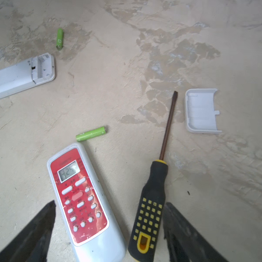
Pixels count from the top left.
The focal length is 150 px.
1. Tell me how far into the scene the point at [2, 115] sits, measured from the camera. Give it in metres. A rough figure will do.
Depth: 0.23m.
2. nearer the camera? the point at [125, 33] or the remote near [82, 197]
Looks like the remote near [82, 197].
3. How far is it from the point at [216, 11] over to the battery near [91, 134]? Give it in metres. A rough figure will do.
Around 0.28m, point to point.
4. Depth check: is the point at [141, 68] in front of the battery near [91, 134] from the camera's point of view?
no
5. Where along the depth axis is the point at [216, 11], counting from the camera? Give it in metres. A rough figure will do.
Maybe 0.26m.
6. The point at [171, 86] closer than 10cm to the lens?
no
